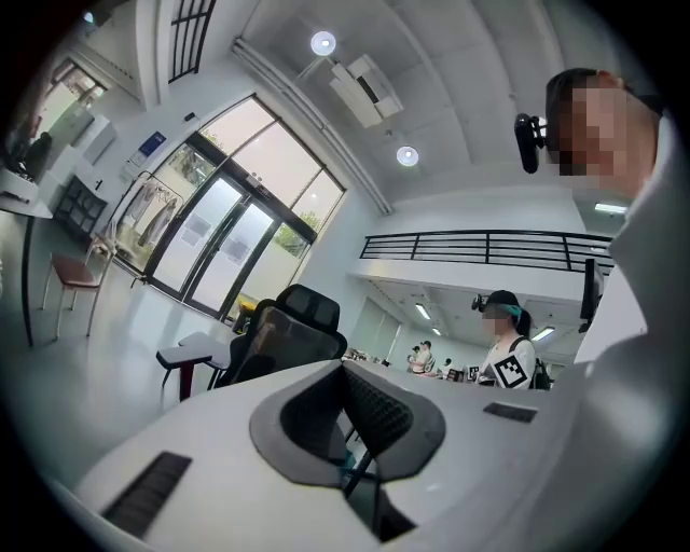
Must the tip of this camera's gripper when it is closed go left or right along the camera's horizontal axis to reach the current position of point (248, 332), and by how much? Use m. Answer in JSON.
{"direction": "left", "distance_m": 0.503}

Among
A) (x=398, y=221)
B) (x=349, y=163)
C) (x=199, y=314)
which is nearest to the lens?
(x=199, y=314)

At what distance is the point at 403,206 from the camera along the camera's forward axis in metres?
4.557

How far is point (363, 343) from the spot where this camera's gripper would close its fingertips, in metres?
5.778

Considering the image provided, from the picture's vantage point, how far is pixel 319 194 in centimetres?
402.4

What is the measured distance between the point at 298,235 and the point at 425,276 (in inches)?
116.05

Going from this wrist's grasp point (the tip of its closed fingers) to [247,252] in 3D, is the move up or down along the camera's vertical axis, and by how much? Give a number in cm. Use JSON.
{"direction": "up", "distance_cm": 50.8}

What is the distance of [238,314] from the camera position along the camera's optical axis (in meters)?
2.742

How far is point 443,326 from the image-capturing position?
5445 mm

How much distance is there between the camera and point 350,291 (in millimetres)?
4603

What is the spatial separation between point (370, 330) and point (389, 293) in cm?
149.4

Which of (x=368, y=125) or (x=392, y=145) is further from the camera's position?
(x=392, y=145)

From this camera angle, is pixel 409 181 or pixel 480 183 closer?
pixel 480 183

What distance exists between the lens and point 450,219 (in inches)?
131.62

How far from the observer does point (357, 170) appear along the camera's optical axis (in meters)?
3.981

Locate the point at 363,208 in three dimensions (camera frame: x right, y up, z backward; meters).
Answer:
(0.572, 2.012, -4.684)

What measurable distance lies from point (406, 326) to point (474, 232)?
5617 millimetres

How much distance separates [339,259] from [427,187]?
340.4cm

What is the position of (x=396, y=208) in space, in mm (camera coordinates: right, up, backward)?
(1594, 2076, -4733)

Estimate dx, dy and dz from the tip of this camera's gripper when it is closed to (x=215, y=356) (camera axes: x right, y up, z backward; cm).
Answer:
(-93.1, -52.5, -80.0)

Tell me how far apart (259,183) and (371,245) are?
10.583 feet

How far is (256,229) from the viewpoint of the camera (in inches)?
120.47

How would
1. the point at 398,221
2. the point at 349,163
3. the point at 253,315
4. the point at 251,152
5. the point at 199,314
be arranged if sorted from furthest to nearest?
1. the point at 398,221
2. the point at 349,163
3. the point at 251,152
4. the point at 199,314
5. the point at 253,315

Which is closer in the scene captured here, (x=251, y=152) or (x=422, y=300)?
(x=251, y=152)

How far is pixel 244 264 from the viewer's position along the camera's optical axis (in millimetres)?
2973

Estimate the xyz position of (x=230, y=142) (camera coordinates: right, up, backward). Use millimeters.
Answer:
(-2347, 2719, -2368)

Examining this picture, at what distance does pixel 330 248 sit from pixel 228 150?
3172 mm
